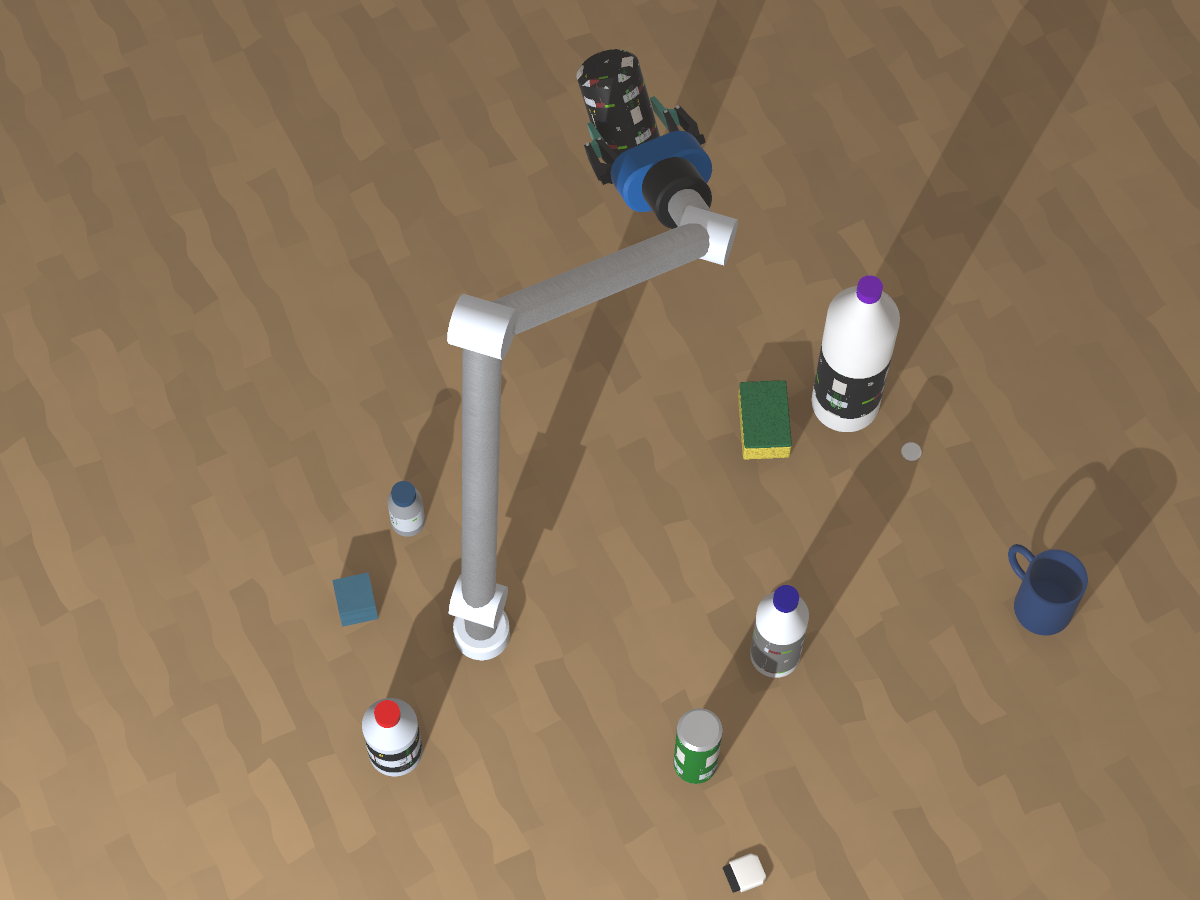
the sponge @ (764,419) measured length: 0.10 meters
the sponge @ (764,419) real width: 0.06 meters
